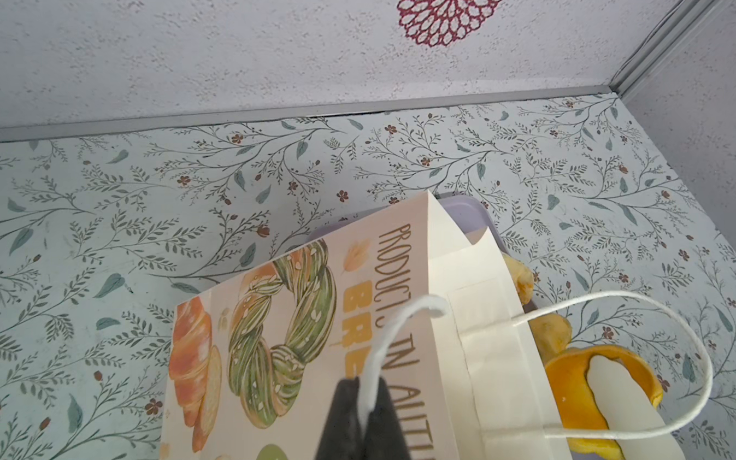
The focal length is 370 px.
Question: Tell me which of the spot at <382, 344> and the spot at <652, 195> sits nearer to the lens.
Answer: The spot at <382, 344>

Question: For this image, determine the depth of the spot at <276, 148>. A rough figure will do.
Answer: 528 millimetres

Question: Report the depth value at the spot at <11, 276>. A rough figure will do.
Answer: 398 millimetres

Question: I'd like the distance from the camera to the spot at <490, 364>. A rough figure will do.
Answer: 280 millimetres

